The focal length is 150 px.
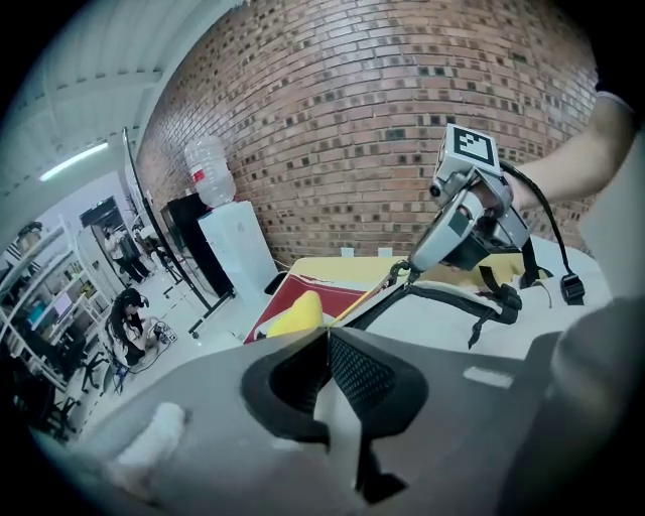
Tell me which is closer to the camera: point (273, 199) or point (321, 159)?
point (321, 159)

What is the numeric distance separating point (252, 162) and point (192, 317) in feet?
5.157

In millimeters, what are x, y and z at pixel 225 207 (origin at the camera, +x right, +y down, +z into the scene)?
(-633, -301, 850)

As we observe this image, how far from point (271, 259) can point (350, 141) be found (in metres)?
0.956

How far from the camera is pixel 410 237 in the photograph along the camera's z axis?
821 millimetres

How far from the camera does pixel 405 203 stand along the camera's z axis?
0.729 metres

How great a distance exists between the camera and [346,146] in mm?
676

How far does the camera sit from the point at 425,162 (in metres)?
0.584

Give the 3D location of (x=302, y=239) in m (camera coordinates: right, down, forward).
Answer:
(-0.161, -0.110, 1.121)

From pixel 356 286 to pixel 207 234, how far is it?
3.558 ft

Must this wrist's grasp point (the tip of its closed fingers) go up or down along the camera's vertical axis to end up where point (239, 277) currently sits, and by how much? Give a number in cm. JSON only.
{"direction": "down", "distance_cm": 11.7}

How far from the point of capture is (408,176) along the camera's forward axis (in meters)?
0.652

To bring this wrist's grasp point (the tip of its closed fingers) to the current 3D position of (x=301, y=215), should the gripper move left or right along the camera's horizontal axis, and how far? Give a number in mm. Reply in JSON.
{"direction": "left", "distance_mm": 161}

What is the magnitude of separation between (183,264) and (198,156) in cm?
138.6

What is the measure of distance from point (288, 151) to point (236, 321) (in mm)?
1341

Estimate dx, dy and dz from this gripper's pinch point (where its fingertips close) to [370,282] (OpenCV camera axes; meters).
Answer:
(0.077, 0.000, 0.164)

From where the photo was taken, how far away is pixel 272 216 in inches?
43.36

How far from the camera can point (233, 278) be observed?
1.067 m

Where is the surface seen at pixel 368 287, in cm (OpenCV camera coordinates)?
(7.8, 6.0, 26.3)

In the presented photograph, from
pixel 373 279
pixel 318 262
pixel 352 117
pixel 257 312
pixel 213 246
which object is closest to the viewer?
pixel 373 279

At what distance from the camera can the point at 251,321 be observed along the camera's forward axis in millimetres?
1106

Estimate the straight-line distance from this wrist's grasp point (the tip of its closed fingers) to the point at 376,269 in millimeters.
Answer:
219

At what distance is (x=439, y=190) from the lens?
17.2 centimetres

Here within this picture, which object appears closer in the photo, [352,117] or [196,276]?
[352,117]

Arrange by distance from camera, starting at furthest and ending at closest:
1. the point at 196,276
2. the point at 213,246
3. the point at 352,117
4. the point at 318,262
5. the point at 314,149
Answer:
the point at 196,276, the point at 213,246, the point at 314,149, the point at 352,117, the point at 318,262

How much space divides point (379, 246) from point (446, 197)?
787mm

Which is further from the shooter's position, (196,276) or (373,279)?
(196,276)
